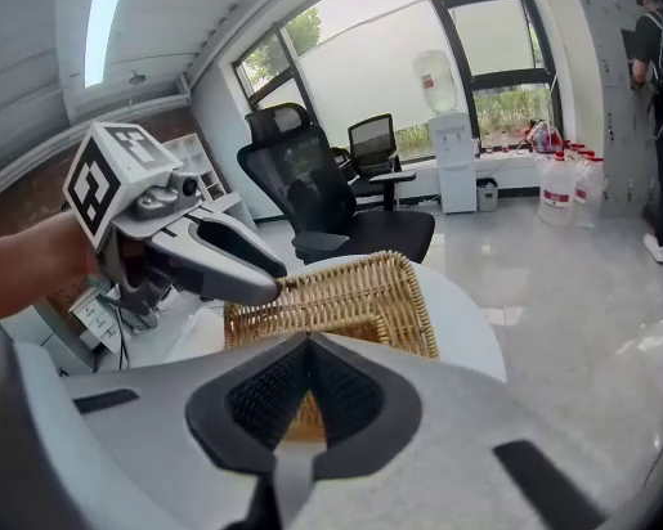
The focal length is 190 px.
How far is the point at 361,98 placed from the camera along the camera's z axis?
1724 millimetres

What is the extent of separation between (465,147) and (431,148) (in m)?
0.73

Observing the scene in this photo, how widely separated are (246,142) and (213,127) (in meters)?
0.81

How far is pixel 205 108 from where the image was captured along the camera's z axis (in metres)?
2.16

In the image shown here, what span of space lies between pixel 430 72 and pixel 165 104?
3.52m

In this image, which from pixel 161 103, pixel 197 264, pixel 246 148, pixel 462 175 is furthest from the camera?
pixel 161 103

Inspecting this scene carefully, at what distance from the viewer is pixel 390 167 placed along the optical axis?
1408 millimetres

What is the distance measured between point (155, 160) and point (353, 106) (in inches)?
97.31

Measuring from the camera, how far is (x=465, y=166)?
131.6 centimetres

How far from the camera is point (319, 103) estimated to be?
75.25 inches

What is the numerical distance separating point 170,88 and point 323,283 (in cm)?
421.7

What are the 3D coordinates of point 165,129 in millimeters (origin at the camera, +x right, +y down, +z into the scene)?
(-2670, -2141, 1999)

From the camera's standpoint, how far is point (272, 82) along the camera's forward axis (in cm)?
185.1

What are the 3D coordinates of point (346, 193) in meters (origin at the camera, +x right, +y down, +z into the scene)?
(0.093, -0.404, 1.059)

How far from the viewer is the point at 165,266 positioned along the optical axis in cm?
11.8

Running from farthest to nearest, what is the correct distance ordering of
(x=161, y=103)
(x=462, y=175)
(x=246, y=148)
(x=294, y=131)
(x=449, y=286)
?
1. (x=161, y=103)
2. (x=462, y=175)
3. (x=294, y=131)
4. (x=246, y=148)
5. (x=449, y=286)

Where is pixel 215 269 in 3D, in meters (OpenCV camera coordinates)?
(-0.081, 0.005, 0.123)

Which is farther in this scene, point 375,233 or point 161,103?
point 161,103

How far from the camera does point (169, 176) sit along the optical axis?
121mm

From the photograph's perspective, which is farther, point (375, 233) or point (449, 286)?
point (375, 233)

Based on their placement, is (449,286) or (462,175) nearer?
(449,286)

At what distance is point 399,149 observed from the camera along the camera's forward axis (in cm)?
199.3

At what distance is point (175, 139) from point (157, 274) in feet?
11.50
